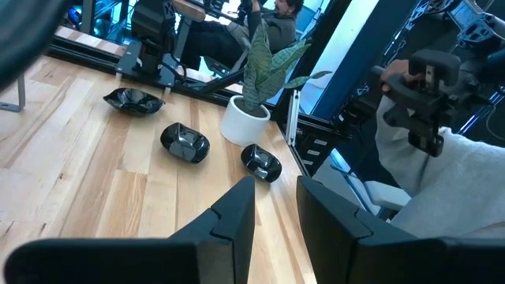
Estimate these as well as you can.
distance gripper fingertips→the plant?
409 mm
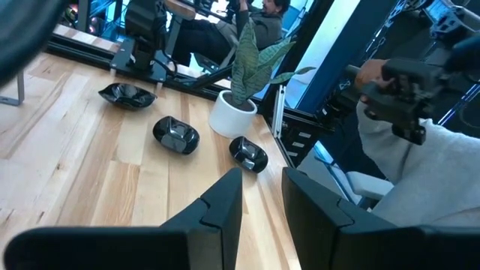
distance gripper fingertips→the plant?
409 mm
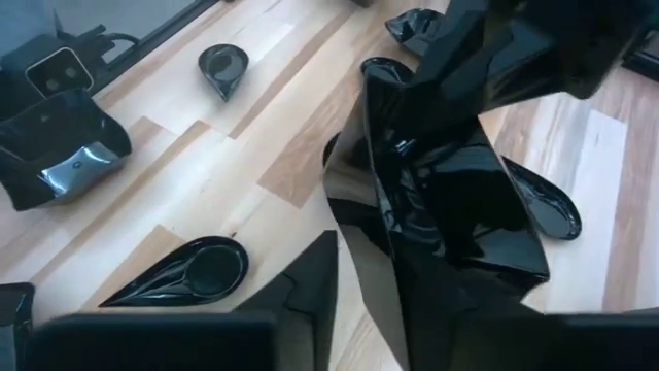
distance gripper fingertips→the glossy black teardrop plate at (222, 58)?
309 mm
